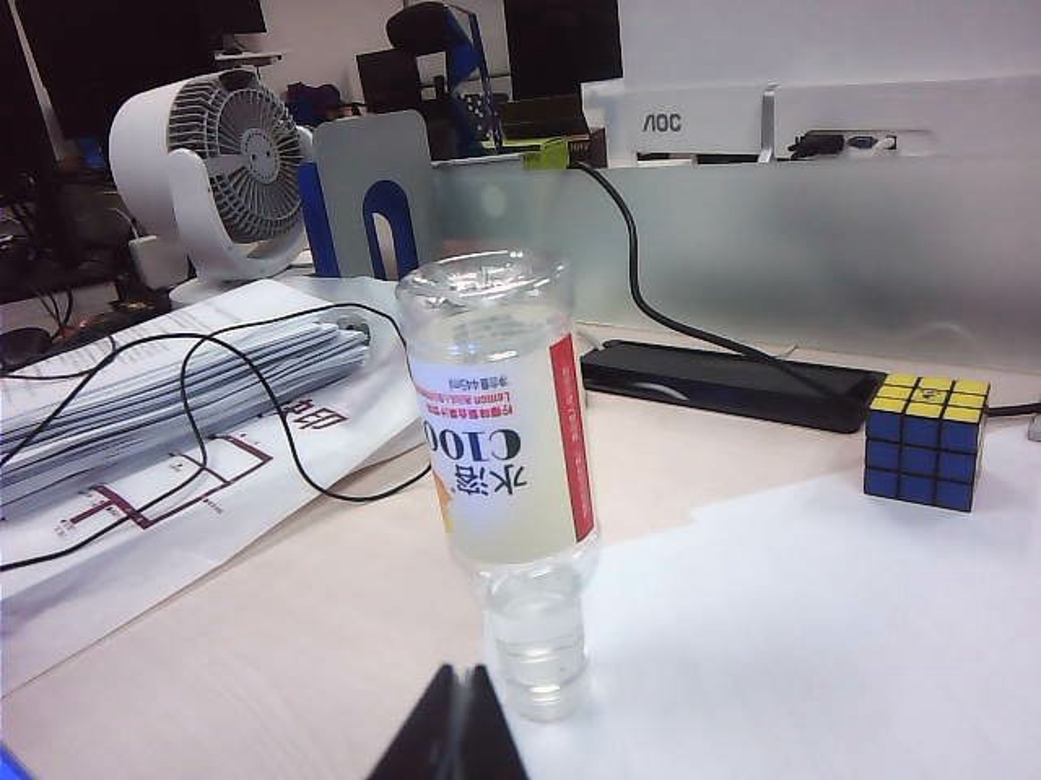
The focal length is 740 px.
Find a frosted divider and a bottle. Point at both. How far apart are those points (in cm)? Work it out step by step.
Frosted divider: pixel (895, 259), depth ≈ 60.8 cm
Bottle: pixel (485, 317), depth ≈ 24.9 cm
Offset in the image plane ≈ 32.4 cm
Depth offset = 60.8 - 24.9 = 35.9 cm
Distance = sqrt(offset in the image plane^2 + depth offset^2) = sqrt(32.4^2 + 35.9^2) = 48.4 cm
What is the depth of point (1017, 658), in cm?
32.5
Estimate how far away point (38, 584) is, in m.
0.45
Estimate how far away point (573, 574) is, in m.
0.30
